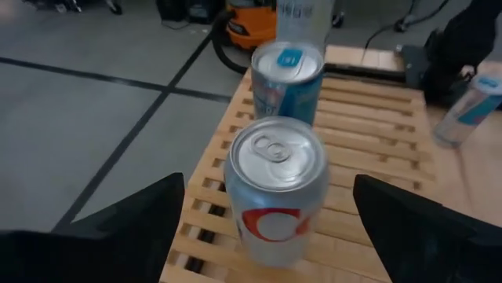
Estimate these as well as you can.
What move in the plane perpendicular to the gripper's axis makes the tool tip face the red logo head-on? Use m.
0.008m to the left / 0.034m down
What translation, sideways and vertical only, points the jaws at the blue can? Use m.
0.013m to the right / 0.038m up
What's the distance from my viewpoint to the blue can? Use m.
0.168m
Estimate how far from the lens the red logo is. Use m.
0.143m
